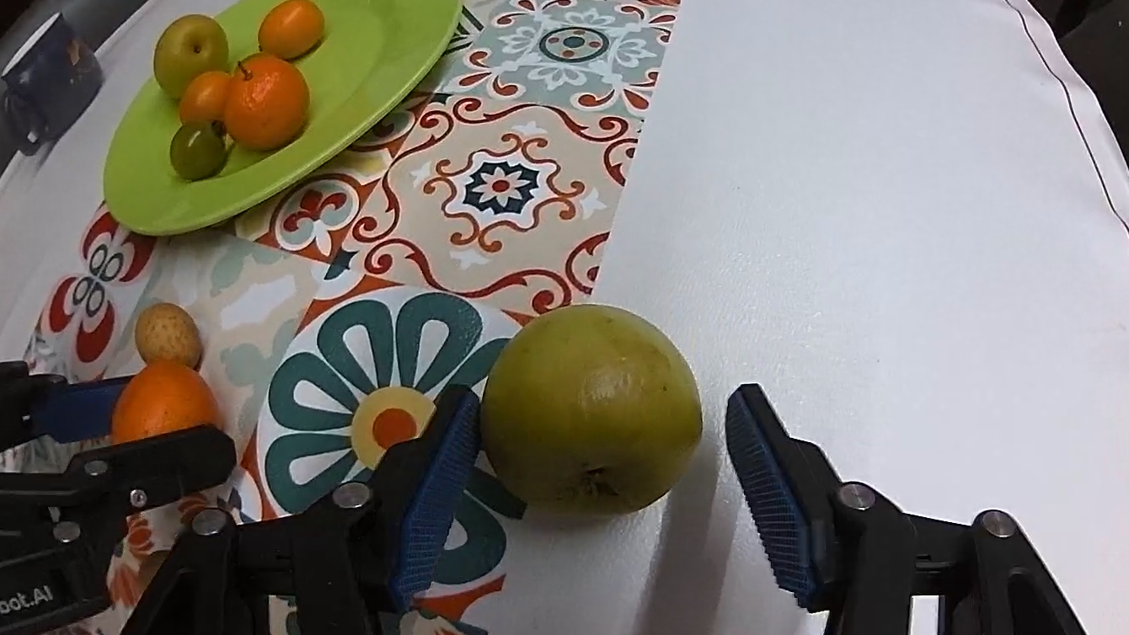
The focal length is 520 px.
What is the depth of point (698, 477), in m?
0.128
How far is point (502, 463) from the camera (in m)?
0.106
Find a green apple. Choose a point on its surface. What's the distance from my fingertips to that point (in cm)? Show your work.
Where the fingertips would meet: at (607, 398), depth ≈ 12.9 cm
Green apple: at (593, 418), depth ≈ 9.4 cm
Ahead = object depth - fingertip depth = 9.4 - 12.9 = -3.5 cm
Right of the fingertips ≈ -0.3 cm
Down from the fingertips ≈ -0.6 cm
Distance = √(ahead² + right² + down²) = √((-3.5)² + (-0.3)² + (-0.6)²) = 3.6 cm
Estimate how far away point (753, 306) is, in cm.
15.4
